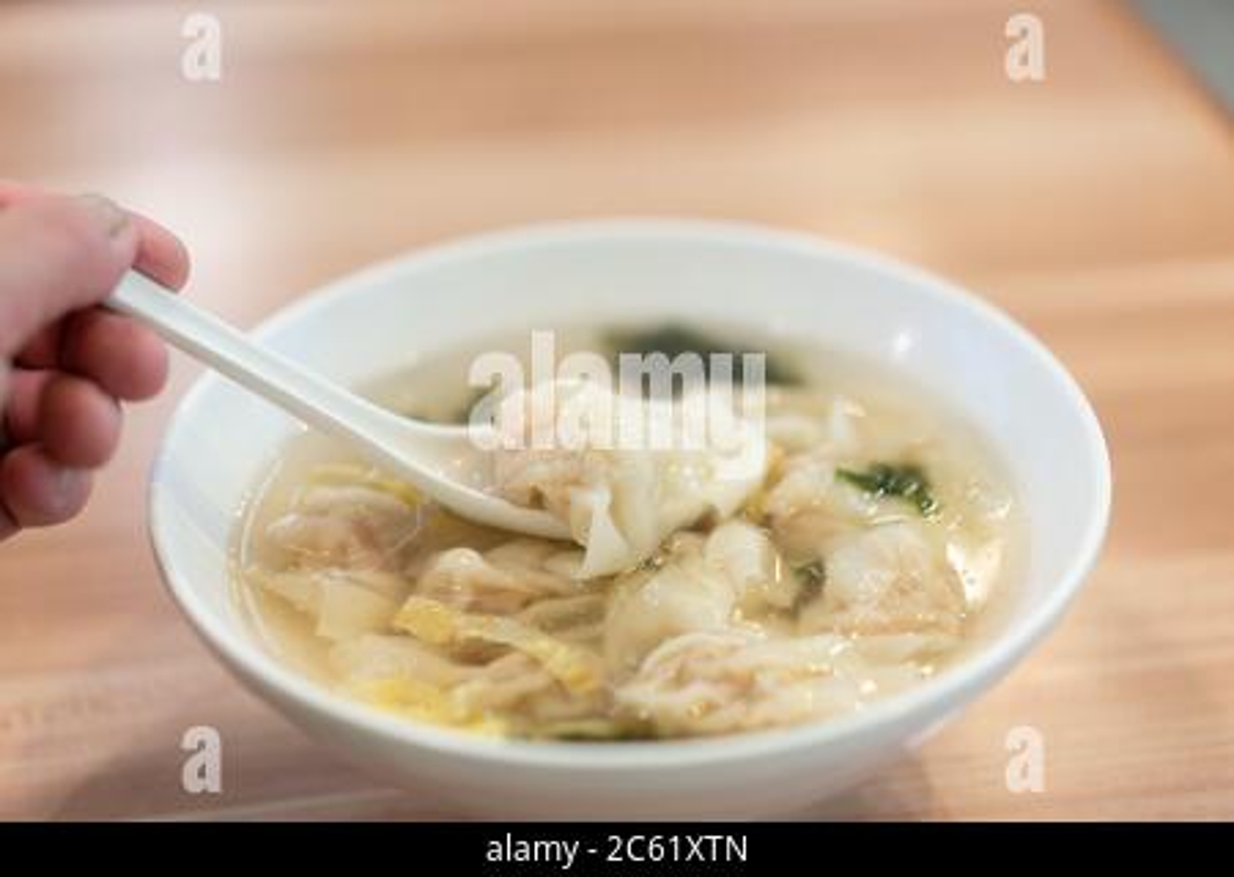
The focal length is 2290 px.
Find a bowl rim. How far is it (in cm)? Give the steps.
Pixel: (643, 752)
Edge pixels: (157, 554), (1103, 505)
Apparent size = sqrt((1103 - 157)^2 + (554 - 505)^2) = 947 px
Real size: about 15.4 cm
Distance = focal length * real size / apparent size = 2290 * 15.4 / 947 = 37.2 cm
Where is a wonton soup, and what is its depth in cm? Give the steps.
Pixel: (643, 563)
Edge pixels: (237, 590), (1015, 535)
Apparent size = sqrt((1015 - 237)^2 + (590 - 535)^2) = 780 px
Real size: about 14.8 cm
Distance = focal length * real size / apparent size = 2290 * 14.8 / 780 = 43.5 cm
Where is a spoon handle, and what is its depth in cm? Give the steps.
Pixel: (248, 360)
Edge pixels: (116, 289), (379, 434)
Apparent size = sqrt((379 - 116)^2 + (434 - 289)^2) = 300 px
Real size: about 5.7 cm
Distance = focal length * real size / apparent size = 2290 * 5.7 / 300 = 43.5 cm
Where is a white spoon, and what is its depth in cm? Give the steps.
Pixel: (338, 409)
Edge pixels: (119, 289), (569, 535)
Apparent size = sqrt((569 - 119)^2 + (535 - 289)^2) = 513 px
Real size: about 10.0 cm
Distance = focal length * real size / apparent size = 2290 * 10.0 / 513 = 44.6 cm
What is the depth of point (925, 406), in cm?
48.3
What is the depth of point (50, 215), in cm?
38.8
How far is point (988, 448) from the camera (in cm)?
46.3
